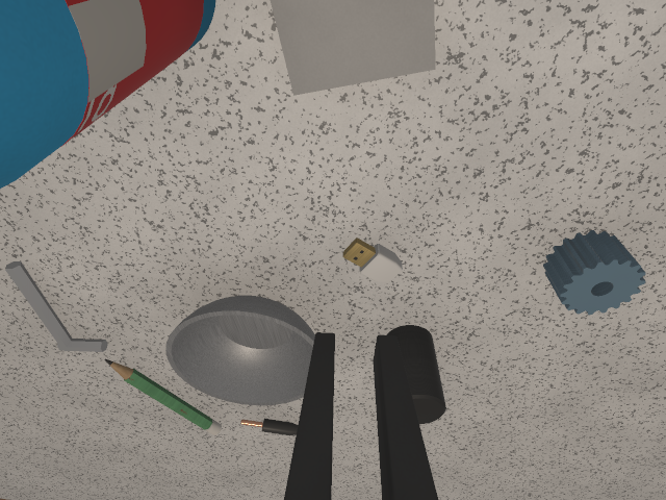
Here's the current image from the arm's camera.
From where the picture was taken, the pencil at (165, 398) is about 0.294 m away.
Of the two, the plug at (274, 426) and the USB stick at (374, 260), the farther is the plug.
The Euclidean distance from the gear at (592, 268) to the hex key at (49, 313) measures 0.300 m.
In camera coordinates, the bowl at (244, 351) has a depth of 0.256 m.
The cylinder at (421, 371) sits 0.215 m from the camera.
